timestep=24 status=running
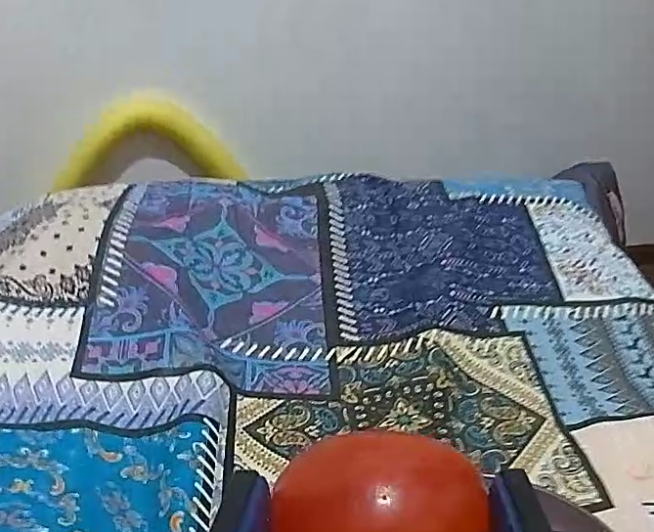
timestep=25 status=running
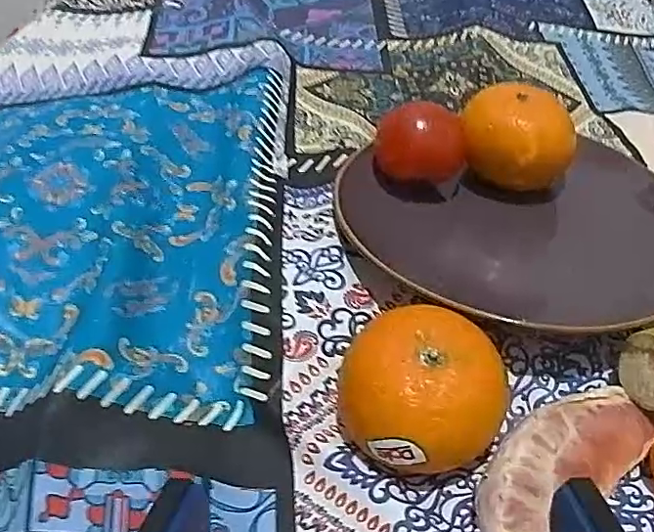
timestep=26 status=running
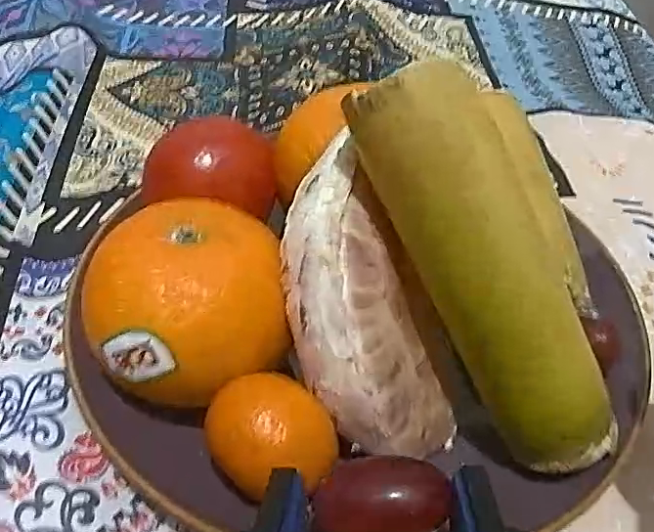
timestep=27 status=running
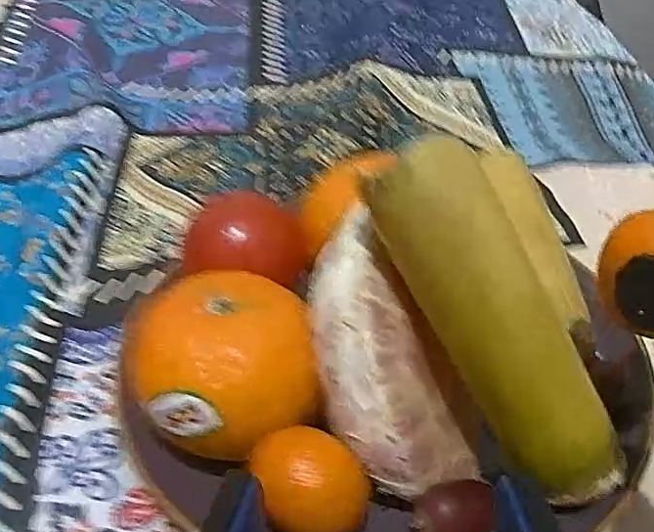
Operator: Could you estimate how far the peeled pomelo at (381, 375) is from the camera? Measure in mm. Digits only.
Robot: 157
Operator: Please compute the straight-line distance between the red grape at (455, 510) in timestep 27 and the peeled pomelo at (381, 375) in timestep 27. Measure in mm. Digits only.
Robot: 42
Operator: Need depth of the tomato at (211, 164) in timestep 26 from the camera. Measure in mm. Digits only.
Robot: 190
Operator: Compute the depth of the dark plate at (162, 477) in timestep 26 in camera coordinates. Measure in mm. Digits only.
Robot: 138
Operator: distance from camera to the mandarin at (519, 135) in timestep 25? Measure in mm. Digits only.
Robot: 295
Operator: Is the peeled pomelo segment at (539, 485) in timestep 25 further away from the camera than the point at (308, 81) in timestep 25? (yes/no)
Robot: no
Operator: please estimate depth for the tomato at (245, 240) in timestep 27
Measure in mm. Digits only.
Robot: 210
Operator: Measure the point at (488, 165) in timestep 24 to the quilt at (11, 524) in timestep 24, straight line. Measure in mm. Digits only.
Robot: 1394
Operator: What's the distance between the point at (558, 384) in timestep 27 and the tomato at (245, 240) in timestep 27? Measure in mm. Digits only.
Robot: 115
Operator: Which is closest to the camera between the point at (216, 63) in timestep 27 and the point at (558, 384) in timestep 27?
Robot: point at (558, 384) in timestep 27
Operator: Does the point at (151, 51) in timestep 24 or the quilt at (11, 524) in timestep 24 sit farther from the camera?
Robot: point at (151, 51) in timestep 24
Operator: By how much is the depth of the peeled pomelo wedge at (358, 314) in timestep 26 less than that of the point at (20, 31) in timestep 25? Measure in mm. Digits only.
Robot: 280
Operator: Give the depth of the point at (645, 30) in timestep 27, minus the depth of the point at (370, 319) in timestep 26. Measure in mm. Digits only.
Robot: 1391
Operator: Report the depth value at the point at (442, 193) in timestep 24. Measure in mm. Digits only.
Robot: 607
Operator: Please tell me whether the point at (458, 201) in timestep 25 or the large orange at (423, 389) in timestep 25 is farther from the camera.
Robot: point at (458, 201) in timestep 25
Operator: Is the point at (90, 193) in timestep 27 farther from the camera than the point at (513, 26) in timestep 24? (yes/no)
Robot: no
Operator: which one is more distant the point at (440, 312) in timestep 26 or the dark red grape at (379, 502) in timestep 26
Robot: point at (440, 312) in timestep 26
